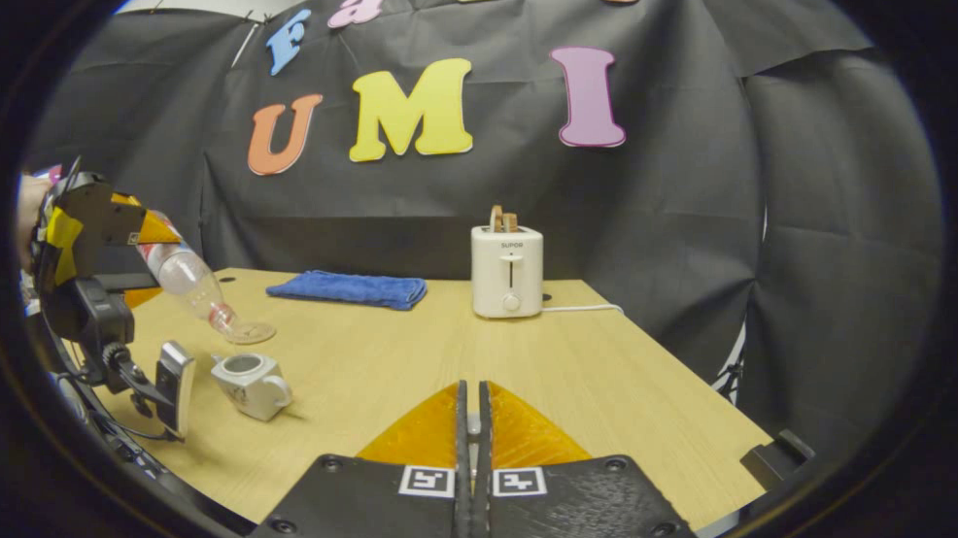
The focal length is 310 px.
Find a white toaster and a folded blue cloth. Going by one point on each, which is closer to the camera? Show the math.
White toaster: at (507, 271), depth ≈ 49.8 cm
Folded blue cloth: at (349, 288), depth ≈ 60.5 cm
Comparison: 49.8 < 60.5
Closer: white toaster
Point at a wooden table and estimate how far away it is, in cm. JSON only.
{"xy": [533, 376], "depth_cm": 31.7}
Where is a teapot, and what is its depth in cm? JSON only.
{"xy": [249, 384], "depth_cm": 18.1}
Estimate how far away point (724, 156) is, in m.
0.52
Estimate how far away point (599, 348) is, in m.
0.38
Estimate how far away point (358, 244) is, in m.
0.76
